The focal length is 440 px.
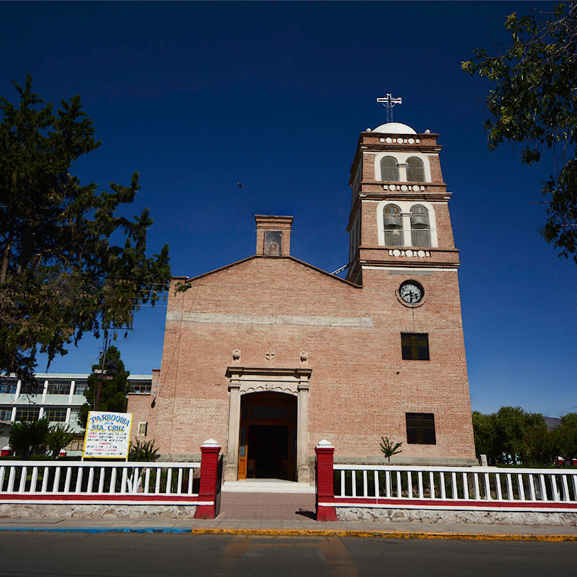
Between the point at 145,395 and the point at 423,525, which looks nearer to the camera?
the point at 423,525

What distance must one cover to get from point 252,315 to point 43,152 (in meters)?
10.3

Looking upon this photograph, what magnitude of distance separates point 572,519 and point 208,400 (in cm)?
1254

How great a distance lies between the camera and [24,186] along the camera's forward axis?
16.1 meters

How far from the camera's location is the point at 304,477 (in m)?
17.0

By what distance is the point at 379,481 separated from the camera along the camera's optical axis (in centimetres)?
1062

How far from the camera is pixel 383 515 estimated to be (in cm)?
969

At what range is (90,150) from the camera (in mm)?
17766

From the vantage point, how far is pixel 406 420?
1806 centimetres

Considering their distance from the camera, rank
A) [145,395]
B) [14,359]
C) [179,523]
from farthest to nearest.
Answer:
[145,395], [14,359], [179,523]

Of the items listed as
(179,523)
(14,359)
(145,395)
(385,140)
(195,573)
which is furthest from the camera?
(385,140)

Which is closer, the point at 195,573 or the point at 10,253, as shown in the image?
the point at 195,573

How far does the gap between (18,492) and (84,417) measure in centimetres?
3255

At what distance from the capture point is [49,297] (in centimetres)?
1523

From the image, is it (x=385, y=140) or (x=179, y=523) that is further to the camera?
(x=385, y=140)

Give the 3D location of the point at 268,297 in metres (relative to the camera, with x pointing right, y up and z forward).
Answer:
(-0.86, -0.41, 19.67)

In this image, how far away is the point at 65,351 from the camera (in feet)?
49.8

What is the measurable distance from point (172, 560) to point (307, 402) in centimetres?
1189

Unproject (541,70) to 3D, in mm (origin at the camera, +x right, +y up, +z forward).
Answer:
(4904, 4220, 8625)

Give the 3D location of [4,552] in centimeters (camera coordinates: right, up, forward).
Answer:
(-430, -400, 673)

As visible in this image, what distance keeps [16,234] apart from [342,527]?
15.6 metres

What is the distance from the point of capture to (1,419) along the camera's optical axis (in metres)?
53.2

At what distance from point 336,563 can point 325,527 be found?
258cm
